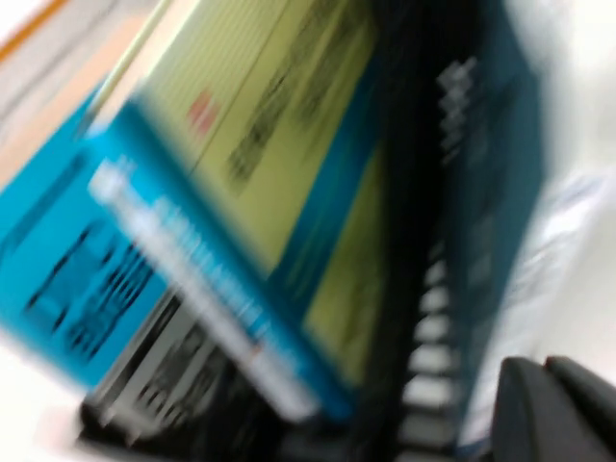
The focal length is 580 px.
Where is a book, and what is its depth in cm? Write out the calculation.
Pixel: (89, 305)
Opposite edges: (53, 101), (137, 436)
Size in the image = sqrt((137 - 53)^2 + (436 - 101)^2) = 345 px
Actual size: about 20.0 cm
Distance = focal length * actual size / size in the image = 580 * 20.0 / 345 = 33.6 cm
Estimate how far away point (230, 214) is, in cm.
26.5
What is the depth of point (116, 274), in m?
0.32
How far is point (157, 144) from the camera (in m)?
0.22
